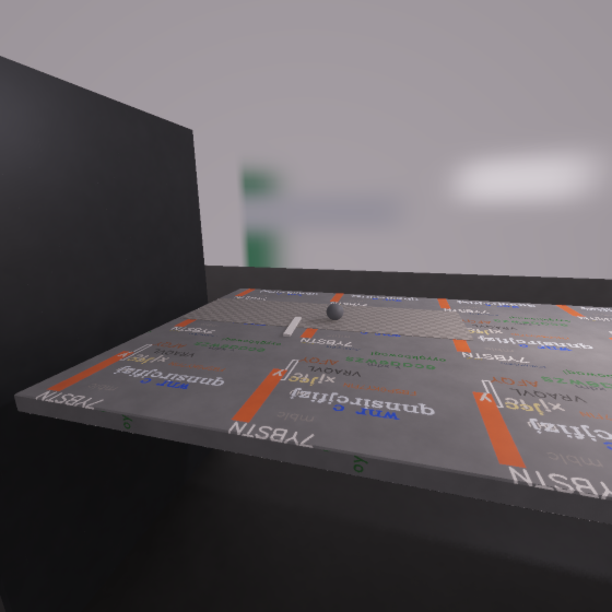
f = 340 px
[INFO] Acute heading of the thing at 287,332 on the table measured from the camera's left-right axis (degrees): 80
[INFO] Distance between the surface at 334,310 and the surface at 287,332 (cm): 13.3
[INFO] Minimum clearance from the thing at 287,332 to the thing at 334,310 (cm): 6.1
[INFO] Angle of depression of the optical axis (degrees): 15
